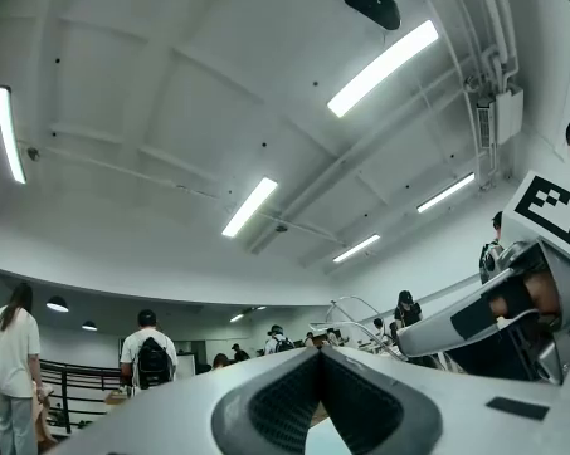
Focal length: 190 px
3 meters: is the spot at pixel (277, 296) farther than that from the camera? yep
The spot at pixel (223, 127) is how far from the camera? Around 2.59 meters.
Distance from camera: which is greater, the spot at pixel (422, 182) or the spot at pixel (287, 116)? The spot at pixel (422, 182) is more distant.
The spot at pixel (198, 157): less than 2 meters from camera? nope
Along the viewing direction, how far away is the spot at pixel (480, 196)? It's about 3.31 meters away.
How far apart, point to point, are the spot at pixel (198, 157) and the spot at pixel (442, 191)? About 4.41 meters apart.
